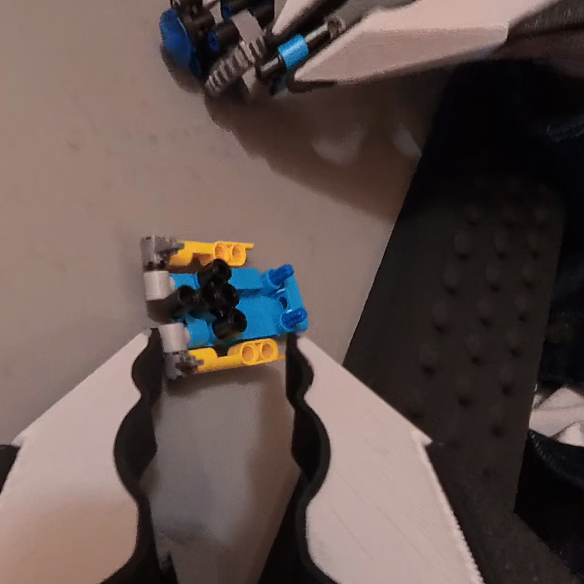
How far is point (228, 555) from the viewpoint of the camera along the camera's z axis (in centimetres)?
14.8

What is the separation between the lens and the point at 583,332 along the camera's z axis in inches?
12.35

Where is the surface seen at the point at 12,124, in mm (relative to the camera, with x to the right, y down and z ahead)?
(-78, -44, 142)

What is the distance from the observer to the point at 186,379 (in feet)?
0.514

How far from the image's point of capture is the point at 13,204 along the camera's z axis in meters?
0.135

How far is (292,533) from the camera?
160 millimetres

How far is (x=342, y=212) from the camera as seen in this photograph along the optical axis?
0.233 m

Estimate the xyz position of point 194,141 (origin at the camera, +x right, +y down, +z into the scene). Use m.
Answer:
(-0.036, -0.050, 0.185)

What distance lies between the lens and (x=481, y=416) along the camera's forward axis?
221 mm

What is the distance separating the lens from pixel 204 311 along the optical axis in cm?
15.0

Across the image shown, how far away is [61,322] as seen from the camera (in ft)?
0.439
